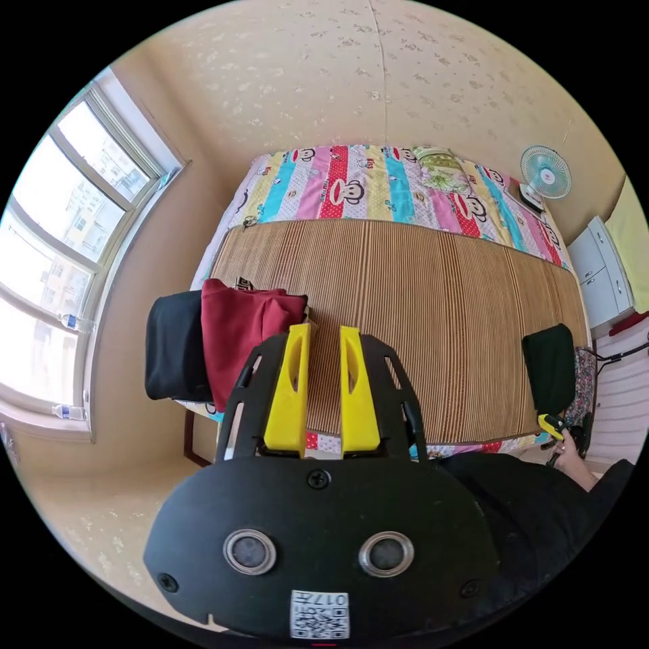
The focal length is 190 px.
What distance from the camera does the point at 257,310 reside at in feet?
1.831

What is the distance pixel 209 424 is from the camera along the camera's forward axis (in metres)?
1.433

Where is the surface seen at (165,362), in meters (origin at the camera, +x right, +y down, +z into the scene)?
(-0.538, 0.103, 0.479)

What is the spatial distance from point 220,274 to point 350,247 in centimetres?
69.5

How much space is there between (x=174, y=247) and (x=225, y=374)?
4.793 feet

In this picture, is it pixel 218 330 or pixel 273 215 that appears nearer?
pixel 218 330

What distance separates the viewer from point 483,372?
595 mm

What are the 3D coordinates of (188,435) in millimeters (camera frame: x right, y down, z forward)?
(-1390, 1032, 1391)

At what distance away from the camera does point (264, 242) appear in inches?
35.44

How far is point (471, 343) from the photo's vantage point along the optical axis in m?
0.632

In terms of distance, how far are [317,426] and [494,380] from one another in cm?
73.7

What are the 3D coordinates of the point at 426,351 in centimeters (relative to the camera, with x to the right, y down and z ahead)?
(37.2, 8.1, 65.7)

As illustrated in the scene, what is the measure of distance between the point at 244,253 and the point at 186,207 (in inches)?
42.38

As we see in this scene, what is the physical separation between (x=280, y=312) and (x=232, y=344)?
18.7 cm

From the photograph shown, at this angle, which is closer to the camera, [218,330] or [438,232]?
[218,330]

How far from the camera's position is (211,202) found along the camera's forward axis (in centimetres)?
137.7

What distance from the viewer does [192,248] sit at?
1.356m

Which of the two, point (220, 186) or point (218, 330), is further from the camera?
point (220, 186)

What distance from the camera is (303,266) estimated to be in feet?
2.708

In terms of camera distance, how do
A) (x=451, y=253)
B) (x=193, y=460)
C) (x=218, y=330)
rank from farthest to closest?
(x=193, y=460) → (x=451, y=253) → (x=218, y=330)

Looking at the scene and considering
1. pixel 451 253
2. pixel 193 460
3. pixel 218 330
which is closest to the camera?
pixel 218 330

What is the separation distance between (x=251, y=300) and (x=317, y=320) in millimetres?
273

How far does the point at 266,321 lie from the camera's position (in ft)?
1.730
